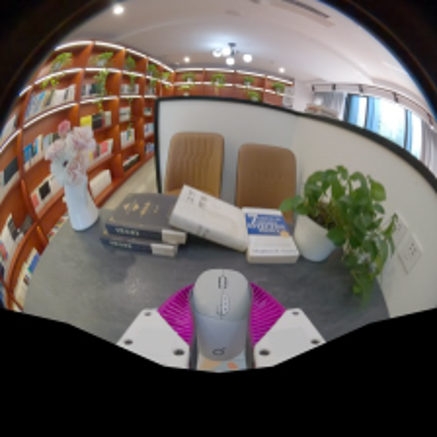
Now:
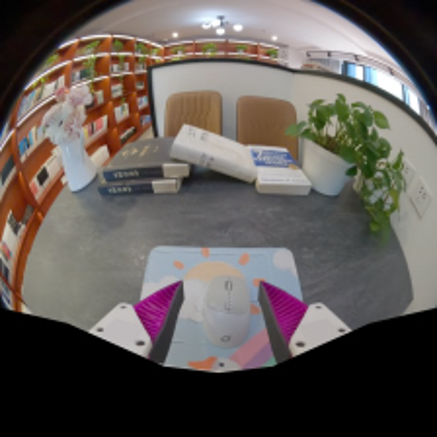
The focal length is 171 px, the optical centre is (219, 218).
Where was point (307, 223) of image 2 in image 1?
[289, 293]
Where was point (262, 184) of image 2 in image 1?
[252, 256]
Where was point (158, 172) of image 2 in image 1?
[157, 236]
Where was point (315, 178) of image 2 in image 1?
[304, 245]
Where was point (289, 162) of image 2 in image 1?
[281, 229]
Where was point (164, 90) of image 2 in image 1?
[170, 128]
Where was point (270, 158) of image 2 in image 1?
[263, 225]
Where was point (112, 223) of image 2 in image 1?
[113, 277]
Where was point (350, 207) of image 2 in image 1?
[335, 271]
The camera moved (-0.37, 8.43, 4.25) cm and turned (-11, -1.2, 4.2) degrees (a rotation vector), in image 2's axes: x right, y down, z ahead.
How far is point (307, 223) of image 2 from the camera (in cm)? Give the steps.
In image 1: (289, 293)
Lens distortion: too large to triangulate
Estimated depth ≈ 33.5 cm
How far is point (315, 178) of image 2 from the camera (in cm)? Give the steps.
In image 1: (304, 245)
Lens distortion: too large to triangulate
Estimated depth ≈ 38.9 cm
